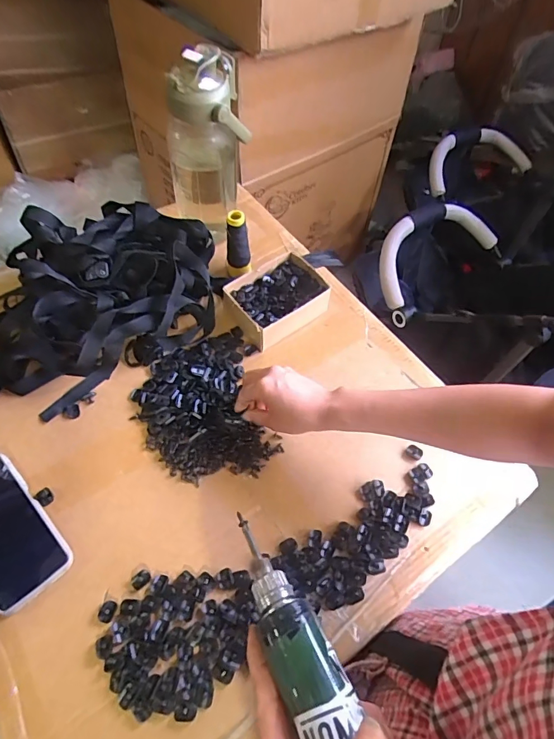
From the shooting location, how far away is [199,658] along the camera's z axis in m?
0.407

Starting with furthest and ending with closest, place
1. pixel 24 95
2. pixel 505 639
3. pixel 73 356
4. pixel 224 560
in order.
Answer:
pixel 24 95, pixel 73 356, pixel 224 560, pixel 505 639

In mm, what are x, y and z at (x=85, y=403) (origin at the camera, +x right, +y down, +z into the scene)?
(-245, 43, 556)

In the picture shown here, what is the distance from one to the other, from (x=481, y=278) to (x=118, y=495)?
122.2 cm

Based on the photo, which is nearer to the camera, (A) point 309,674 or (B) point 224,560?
(A) point 309,674

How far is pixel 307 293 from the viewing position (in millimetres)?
637

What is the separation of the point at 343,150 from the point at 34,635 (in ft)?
4.575

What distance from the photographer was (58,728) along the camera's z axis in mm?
378

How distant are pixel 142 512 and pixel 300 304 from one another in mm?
339

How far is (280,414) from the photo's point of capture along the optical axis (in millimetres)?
487

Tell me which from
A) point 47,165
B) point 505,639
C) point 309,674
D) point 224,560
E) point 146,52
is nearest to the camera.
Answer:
point 505,639

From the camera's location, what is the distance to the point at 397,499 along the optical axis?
1.641ft

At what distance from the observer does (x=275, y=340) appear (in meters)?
0.621

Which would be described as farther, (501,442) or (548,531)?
(548,531)

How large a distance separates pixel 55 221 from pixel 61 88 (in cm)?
128.3

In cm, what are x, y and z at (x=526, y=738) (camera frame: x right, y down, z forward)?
(10.7, 15.8, 18.6)

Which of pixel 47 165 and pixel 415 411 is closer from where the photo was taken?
pixel 415 411

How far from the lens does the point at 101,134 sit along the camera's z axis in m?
1.668

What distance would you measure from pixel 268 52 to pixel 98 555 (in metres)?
0.939

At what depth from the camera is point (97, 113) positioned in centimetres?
158.0

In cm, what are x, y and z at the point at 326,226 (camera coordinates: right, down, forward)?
(18.0, -52.1, 158.7)

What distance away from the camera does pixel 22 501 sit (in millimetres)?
471

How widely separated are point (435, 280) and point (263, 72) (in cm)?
77.8
